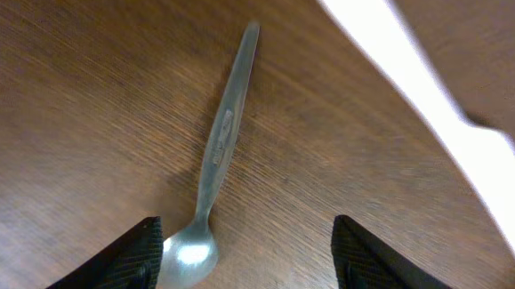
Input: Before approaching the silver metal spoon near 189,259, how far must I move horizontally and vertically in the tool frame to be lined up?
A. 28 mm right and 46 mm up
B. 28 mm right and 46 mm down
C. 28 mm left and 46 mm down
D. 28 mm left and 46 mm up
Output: C
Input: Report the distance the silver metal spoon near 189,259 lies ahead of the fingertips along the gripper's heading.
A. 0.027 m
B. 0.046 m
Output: A
